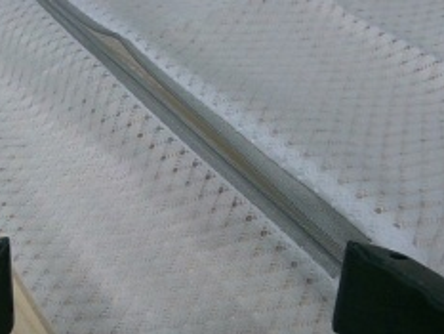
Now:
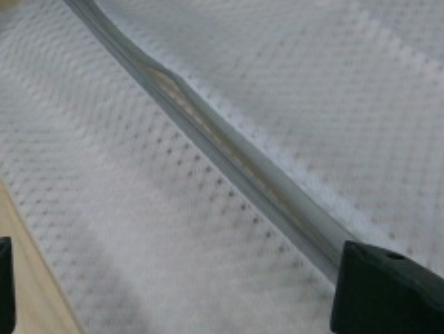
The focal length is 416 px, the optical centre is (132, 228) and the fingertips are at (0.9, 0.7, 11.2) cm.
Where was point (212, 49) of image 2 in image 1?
[160, 16]
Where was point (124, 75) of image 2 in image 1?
[71, 40]
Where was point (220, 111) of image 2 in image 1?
[170, 73]
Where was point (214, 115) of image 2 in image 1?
[165, 77]
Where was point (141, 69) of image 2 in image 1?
[89, 34]
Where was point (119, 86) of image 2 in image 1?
[65, 51]
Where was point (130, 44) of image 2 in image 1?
[76, 11]
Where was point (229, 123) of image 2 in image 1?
[184, 87]
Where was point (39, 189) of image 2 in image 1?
out of view
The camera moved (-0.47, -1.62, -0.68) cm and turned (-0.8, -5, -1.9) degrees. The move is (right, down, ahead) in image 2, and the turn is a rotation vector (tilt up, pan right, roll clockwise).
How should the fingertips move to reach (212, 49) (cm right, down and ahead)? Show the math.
Same point in image 1: (160, 16)
Lens distortion: small
With the camera's turn undone = (160, 16) rotated by (0.8, 5, 1.9) degrees = (204, 8)
Shift in y = 8 - 49 = -41 px
Pixels from centre = 8 - 228 = -220 px
Depth = (focal length * move down - pixels from centre * move ahead) / shift = (416 * (-1.62) - (-220) * (-0.68)) / (-41) = (-673.92 - 149.6) / (-41) = -823.52 / (-41) = 20.1 cm
Right of the camera = (x - centre x) * depth / focal length = (212 - 132) * 20.1 / 416 = 3.9 cm
Down from the camera = (y - centre y) * depth / focal length = (49 - 228) * 20.1 / 416 = -8.6 cm
Offset = (right, down, depth) - fingertips = (3.9, -8.6, 20.1) - (0.9, 0.7, 11.2) = (3.0, -9.3, 8.9) cm
Between the fingers? no
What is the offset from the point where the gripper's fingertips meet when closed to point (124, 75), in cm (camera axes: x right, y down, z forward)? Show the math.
Same point in image 1: (71, 40)
Lens distortion: small
With the camera's turn undone = (71, 40) rotated by (0.8, 5, 1.9) degrees = (114, 33)
Shift in y = 33 - 75 = -42 px
Pixels from centre = 33 - 228 = -195 px
Depth = (focal length * move down - pixels from centre * move ahead) / shift = (416 * (-1.62) - (-195) * (-0.68)) / (-42) = (-673.92 - 132.6) / (-42) = -806.52 / (-42) = 19.2 cm
Right of the camera = (x - centre x) * depth / focal length = (124 - 132) * 19.2 / 416 = -0.4 cm
Down from the camera = (y - centre y) * depth / focal length = (75 - 228) * 19.2 / 416 = -7.1 cm
Offset = (right, down, depth) - fingertips = (-0.4, -7.1, 19.2) - (0.9, 0.7, 11.2) = (-1.3, -7.8, 8.0) cm
Between the fingers? no
